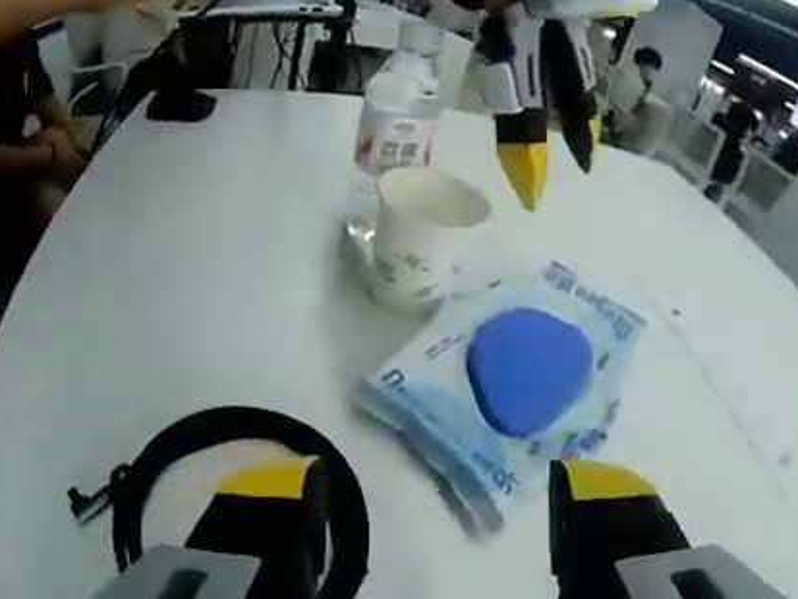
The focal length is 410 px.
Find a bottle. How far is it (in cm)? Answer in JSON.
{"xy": [402, 105], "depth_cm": 25.5}
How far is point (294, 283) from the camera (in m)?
0.274
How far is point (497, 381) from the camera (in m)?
0.237
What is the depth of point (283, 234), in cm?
30.9
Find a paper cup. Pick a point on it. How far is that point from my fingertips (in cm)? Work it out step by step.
Where the fingertips would meet: at (463, 449), depth ≈ 12.8 cm
Paper cup: at (424, 263), depth ≈ 24.0 cm
Ahead = object depth - fingertip depth = 24.0 - 12.8 = 11.2 cm
Right of the fingertips ≈ -1.4 cm
Down from the fingertips ≈ -6.6 cm
Total distance = sqrt(ahead^2 + right^2 + down^2) = sqrt(11.2^2 + (-1.4)^2 + (-6.6)^2) = 13.1 cm
